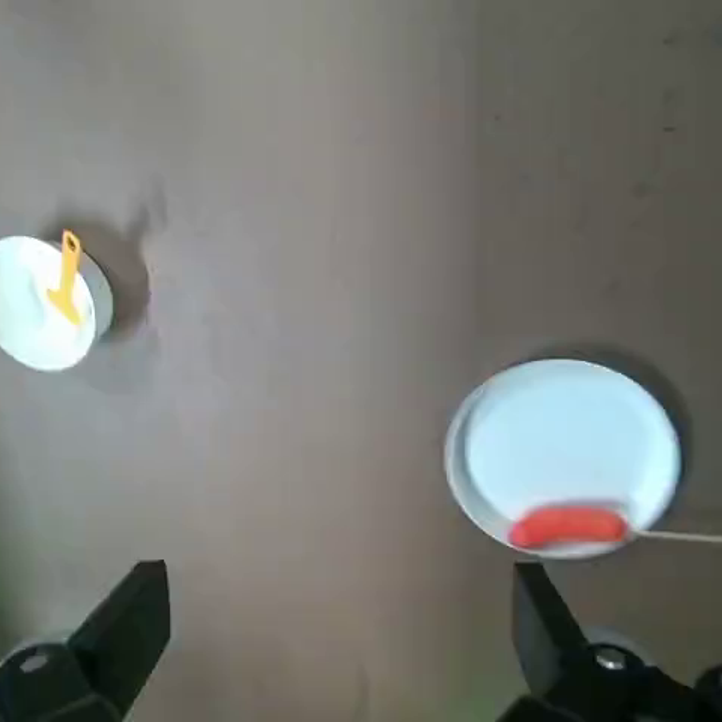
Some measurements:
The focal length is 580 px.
> Along the direction of approach, how far does the white plate at (557,429) lie ahead of the tips?
330 mm
> So is the white plate at (557,429) left of the fingers, or right of them?
right
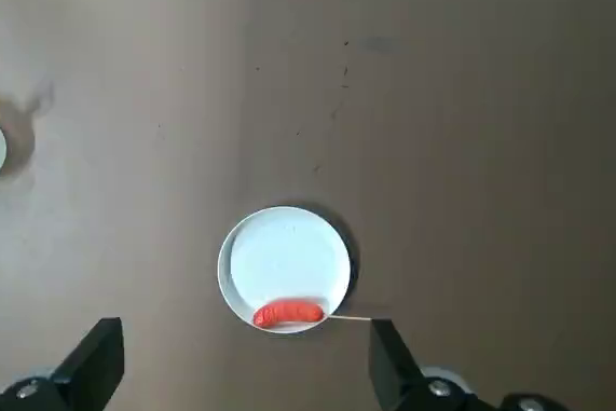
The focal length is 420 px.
> Along the direction of approach, how far does the white plate at (284,252) lie ahead of the tips?
424 mm
> So is the white plate at (284,252) left of the fingers, or right of them?
right
